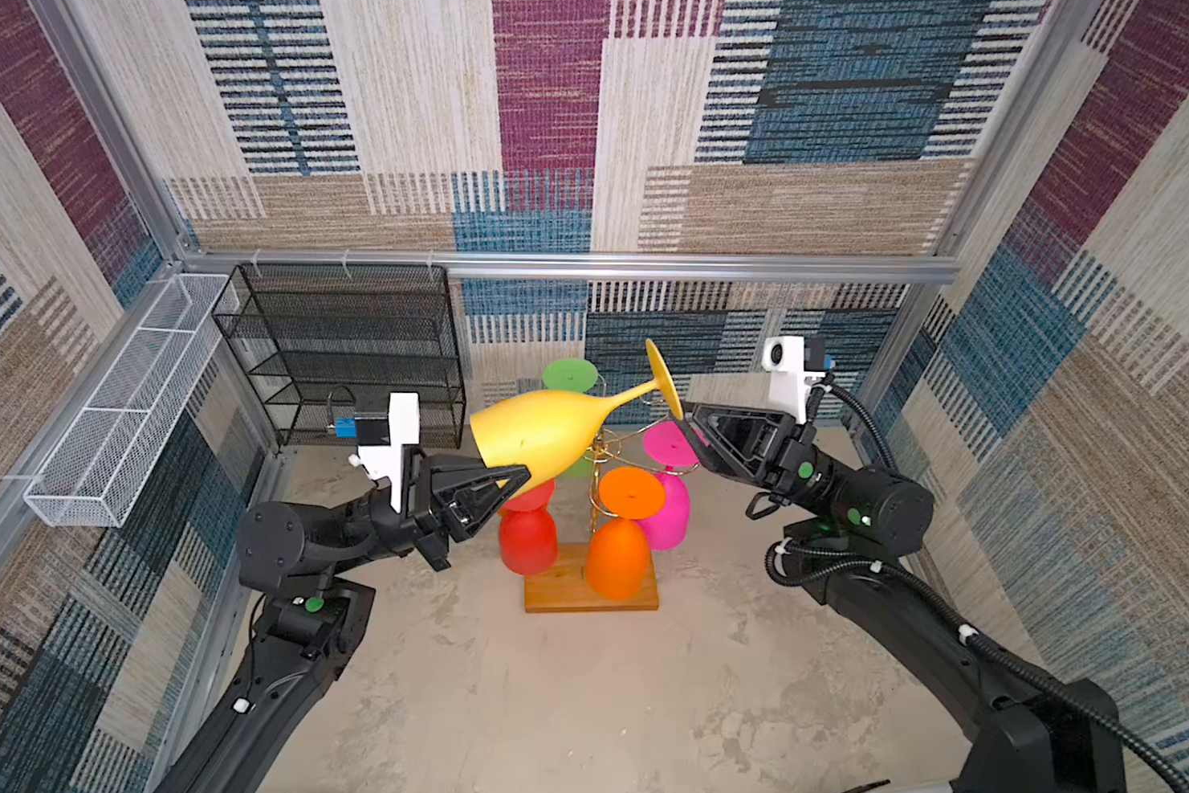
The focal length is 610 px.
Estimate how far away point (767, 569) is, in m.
0.62
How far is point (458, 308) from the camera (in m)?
1.07
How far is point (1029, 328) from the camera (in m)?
0.82
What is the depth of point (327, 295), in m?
1.03
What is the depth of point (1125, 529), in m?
0.69
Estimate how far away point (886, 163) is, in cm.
88.0
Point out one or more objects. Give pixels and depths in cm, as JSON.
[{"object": "black wire mesh shelf", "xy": [299, 339], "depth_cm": 109.9}, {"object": "wooden rack base", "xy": [564, 586], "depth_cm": 99.3}]
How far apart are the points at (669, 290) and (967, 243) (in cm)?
45.2
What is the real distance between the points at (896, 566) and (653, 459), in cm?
27.3
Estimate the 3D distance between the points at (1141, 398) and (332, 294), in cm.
109.8
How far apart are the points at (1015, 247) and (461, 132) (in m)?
0.78
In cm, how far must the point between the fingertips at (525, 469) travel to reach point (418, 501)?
9.3
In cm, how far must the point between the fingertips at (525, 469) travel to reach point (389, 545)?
13.2
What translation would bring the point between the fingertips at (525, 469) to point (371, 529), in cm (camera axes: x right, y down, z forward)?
-12.8, 5.0, -0.6
